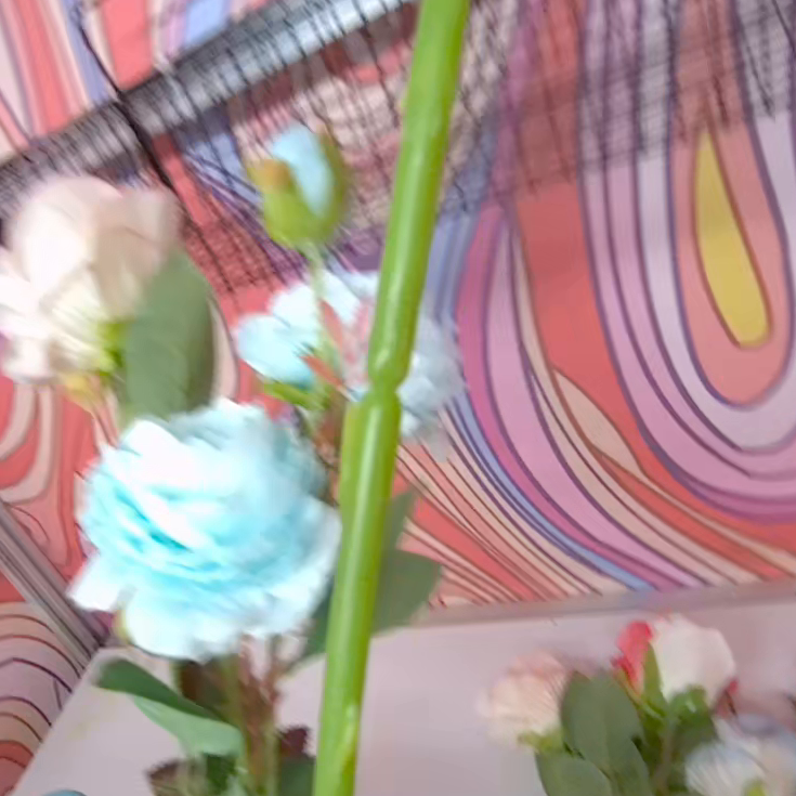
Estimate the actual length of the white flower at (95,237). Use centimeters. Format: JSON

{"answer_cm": 8.2}

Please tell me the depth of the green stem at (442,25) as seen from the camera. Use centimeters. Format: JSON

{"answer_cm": 6.8}

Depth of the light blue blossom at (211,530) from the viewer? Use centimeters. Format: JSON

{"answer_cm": 18.1}

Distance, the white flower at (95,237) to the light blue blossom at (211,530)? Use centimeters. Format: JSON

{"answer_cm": 12.0}

